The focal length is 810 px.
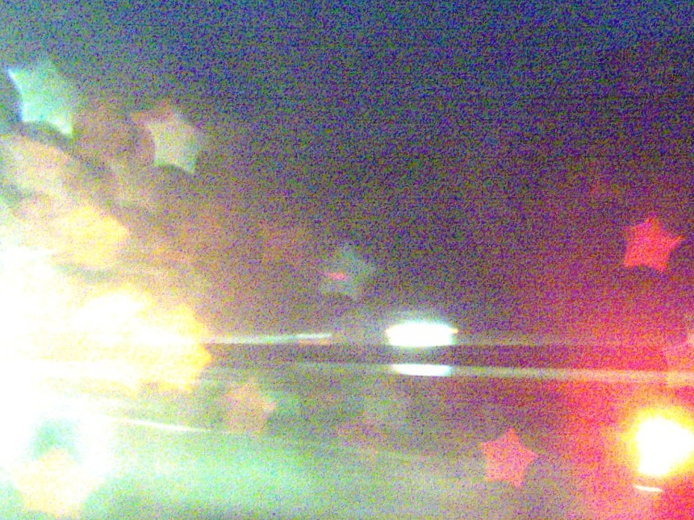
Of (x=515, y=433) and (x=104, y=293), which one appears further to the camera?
(x=104, y=293)

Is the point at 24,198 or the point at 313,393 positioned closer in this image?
the point at 313,393

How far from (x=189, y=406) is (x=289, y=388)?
260 cm

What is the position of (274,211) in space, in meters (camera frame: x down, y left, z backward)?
(-2.43, 3.74, -42.79)

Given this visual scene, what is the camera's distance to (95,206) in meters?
54.0

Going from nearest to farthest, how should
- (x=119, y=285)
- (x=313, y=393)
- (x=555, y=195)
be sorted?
(x=313, y=393) → (x=119, y=285) → (x=555, y=195)

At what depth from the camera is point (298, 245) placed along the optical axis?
42.2 metres

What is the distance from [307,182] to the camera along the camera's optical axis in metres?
41.0

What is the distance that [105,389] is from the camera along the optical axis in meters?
14.8

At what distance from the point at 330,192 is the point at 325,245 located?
256 centimetres

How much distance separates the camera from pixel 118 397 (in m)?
14.4

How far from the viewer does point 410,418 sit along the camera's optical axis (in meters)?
10.8

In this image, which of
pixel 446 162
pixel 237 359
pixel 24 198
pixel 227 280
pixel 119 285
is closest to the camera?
pixel 237 359

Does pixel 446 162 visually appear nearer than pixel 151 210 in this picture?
Yes

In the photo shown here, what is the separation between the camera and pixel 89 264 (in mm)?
30064

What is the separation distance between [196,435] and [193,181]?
41606 millimetres

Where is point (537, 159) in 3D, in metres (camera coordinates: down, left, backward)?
(-4.12, -8.03, -33.70)

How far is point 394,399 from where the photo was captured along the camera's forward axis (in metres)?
9.76

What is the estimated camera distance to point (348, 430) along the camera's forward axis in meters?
10.3

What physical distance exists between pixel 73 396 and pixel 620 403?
1288 centimetres

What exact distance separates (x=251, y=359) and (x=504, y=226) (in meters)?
22.9

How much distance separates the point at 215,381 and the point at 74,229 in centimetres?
5192

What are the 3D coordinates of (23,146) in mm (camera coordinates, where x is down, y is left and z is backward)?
(-8296, 24511, -64349)
